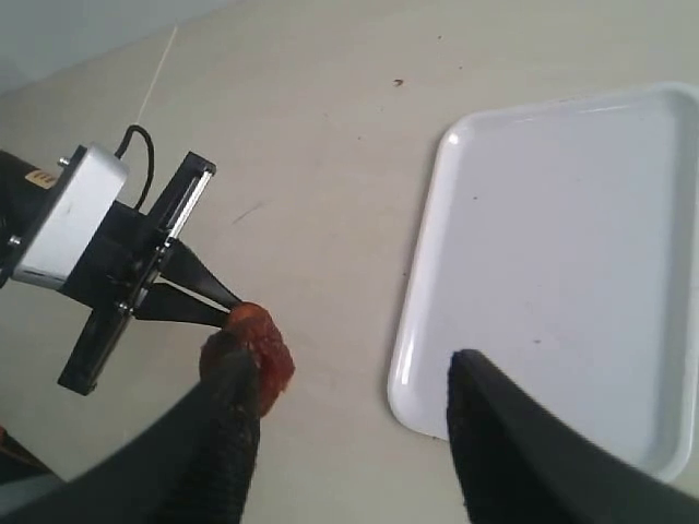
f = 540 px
- depth from camera for the white tray seen at (554, 266)
Use a full sentence.
- As far as I can tell, the white tray seen at (554, 266) is 38.0 cm from the camera.
- For alignment with the white tray seen at (554, 266), would you move the gripper left or right? Use a full sentence.
- Relative to the end effector, the white tray seen at (554, 266) falls on the right.
